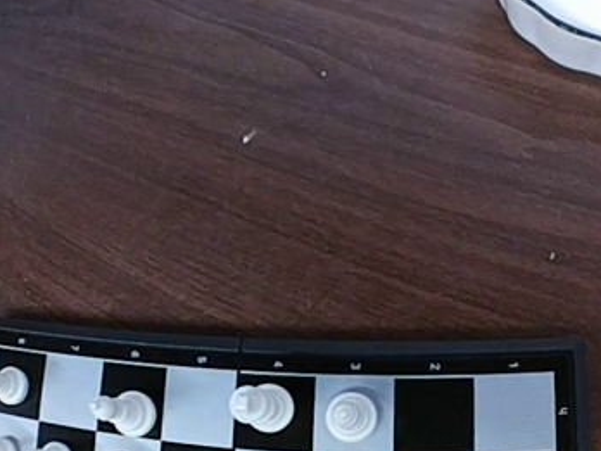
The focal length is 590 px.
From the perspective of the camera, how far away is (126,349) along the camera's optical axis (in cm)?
25.0

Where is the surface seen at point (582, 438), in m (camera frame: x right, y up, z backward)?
(0.109, -0.086, -0.203)

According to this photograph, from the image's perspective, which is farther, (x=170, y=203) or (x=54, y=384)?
(x=170, y=203)

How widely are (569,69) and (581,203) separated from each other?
77mm

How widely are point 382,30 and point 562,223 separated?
14.2 centimetres

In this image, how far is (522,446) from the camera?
206 mm

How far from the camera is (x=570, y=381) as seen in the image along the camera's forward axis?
21.2 cm

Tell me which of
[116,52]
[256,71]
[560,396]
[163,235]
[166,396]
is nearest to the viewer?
[560,396]

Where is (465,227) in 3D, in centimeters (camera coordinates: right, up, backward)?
(7.5, -0.1, -26.0)

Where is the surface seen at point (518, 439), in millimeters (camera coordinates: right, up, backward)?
(83, -85, -208)

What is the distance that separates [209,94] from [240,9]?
6.1 centimetres

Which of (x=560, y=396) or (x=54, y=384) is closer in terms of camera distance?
(x=560, y=396)

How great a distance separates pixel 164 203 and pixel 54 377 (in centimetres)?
10.2

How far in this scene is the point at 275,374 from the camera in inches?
9.26

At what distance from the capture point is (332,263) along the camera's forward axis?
0.868ft

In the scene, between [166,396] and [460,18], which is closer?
[166,396]

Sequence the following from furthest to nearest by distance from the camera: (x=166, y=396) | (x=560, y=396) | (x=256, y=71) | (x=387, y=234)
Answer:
(x=256, y=71) > (x=387, y=234) > (x=166, y=396) > (x=560, y=396)

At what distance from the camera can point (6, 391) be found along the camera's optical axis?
244 mm

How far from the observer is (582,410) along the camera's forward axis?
20.7 centimetres

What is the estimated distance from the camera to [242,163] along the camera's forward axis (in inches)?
11.48

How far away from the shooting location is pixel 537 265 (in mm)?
247

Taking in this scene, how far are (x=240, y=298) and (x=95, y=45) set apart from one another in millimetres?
191

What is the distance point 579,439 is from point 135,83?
28.9 centimetres
